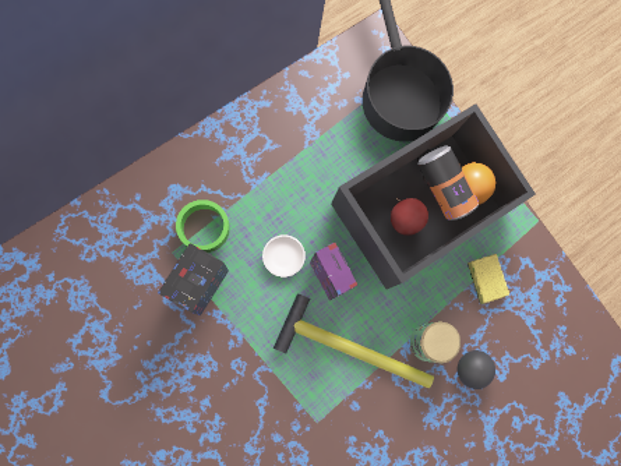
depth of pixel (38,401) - 1.36 m.
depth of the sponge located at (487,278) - 1.40 m.
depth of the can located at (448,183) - 1.25 m.
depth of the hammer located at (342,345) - 1.37 m.
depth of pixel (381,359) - 1.37 m.
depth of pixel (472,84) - 2.37 m.
